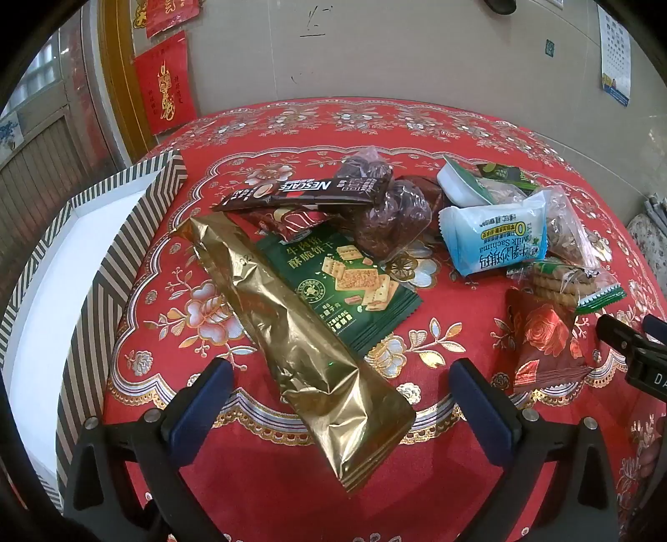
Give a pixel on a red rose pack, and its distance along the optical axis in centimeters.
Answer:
[546,346], 8.4 centimeters

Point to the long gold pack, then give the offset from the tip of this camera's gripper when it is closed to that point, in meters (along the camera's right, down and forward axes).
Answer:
(292, 329), offset (-0.017, -0.019, -0.038)

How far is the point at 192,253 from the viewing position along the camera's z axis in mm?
160

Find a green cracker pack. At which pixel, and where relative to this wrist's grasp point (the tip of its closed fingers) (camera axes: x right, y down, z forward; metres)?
(354, 284), offset (0.008, -0.036, 0.001)

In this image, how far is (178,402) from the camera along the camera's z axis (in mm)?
69

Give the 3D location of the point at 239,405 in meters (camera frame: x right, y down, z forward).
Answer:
(-0.046, 0.055, 0.103)

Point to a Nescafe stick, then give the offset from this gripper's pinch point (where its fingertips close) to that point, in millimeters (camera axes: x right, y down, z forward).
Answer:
(304, 190), offset (-21, -93, 16)

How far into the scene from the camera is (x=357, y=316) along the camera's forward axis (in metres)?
0.123

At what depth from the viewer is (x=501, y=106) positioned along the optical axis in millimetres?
403

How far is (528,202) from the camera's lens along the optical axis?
0.400ft

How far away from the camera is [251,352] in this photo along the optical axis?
0.119 meters

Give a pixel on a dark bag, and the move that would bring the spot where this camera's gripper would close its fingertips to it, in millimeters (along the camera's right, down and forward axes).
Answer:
(384, 209), offset (24, -76, -1)

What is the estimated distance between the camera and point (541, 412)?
0.092 meters

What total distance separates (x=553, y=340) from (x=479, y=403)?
0.050 metres

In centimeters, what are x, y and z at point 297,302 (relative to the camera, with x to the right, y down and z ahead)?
(-1.7, 0.6, 10.0)

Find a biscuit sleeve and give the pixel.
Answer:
(571, 286)

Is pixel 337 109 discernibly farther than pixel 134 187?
Yes

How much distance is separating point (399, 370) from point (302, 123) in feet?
1.161

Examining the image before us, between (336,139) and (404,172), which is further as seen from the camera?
(336,139)

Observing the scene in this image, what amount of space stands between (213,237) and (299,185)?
0.211 feet

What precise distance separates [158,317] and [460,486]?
188mm

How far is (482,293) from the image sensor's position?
0.139 meters

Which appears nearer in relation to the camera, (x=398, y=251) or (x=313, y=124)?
(x=398, y=251)
